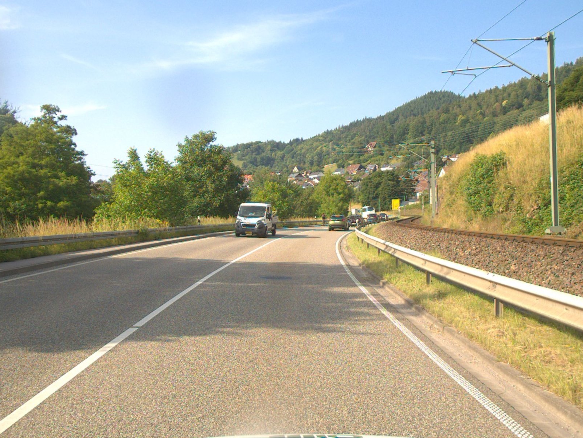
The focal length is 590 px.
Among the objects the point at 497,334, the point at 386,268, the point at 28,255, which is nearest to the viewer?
the point at 497,334

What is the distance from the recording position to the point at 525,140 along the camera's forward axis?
34.8 meters

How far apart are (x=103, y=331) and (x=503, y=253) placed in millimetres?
10658

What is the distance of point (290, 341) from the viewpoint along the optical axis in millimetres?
7234

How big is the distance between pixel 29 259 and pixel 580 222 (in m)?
21.2

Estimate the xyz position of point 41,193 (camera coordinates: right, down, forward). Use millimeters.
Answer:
(-20121, -1926, 47164)

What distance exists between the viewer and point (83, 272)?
1461cm

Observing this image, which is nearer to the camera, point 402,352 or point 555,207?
point 402,352

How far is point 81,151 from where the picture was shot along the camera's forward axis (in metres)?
58.1

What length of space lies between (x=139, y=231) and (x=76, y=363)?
78.6 ft

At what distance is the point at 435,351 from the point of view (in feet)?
22.7

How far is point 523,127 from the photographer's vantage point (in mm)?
40124

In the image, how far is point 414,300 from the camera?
1072 cm

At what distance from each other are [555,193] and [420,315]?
1627 centimetres

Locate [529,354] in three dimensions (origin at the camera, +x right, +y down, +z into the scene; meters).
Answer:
(2.50, 1.35, 6.23)

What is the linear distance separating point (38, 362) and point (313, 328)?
363 centimetres

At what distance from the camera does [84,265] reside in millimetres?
16226

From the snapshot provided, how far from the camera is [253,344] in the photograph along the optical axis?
711 cm

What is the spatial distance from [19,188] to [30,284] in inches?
1586

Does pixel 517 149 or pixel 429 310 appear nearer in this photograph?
pixel 429 310

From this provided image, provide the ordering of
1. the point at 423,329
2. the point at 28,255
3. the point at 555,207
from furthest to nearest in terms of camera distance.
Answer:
the point at 555,207
the point at 28,255
the point at 423,329

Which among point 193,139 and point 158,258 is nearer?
point 158,258

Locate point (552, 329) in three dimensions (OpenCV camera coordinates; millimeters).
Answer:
(3045, 1232, 6913)
